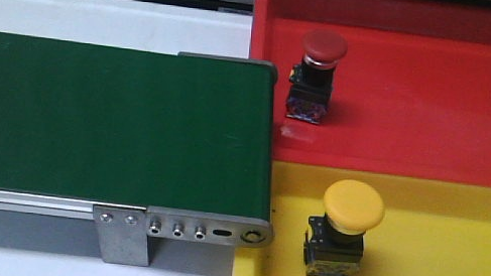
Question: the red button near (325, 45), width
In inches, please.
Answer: 1.4

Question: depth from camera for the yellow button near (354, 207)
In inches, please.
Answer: 12.1

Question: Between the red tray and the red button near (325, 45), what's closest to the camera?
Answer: red button

